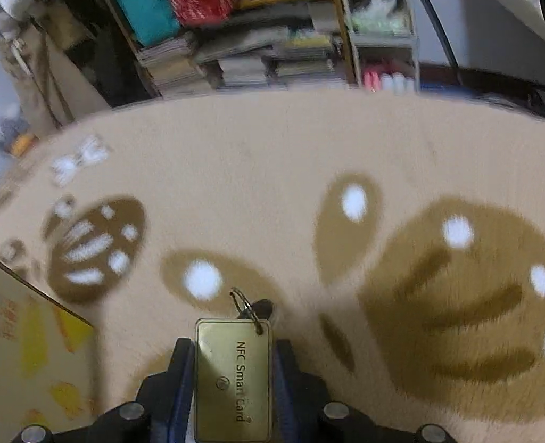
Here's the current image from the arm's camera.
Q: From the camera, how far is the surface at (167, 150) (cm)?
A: 32.5 cm.
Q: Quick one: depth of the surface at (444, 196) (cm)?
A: About 21.6 cm from the camera.
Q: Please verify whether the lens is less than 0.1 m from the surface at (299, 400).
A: yes
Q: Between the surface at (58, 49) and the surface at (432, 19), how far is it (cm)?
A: Close to 126.5 cm.
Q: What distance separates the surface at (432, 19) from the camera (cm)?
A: The camera is 88.9 cm from the surface at (432, 19).
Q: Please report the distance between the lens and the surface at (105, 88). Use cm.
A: 103.4 cm or so.
